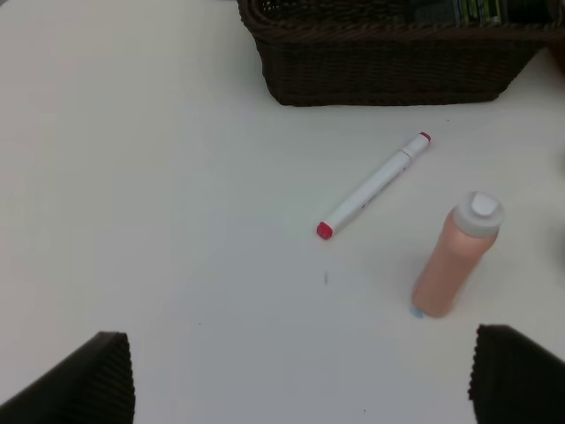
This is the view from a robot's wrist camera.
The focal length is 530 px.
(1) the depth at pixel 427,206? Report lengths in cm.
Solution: About 46.0 cm.
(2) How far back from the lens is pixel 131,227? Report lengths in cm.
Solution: About 43.0 cm.
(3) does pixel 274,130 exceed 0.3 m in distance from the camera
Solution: Yes.
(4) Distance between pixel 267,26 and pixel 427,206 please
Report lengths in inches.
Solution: About 7.8 in.
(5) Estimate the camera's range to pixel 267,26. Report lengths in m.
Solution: About 0.405 m.
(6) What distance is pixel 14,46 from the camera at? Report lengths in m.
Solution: About 0.523 m.
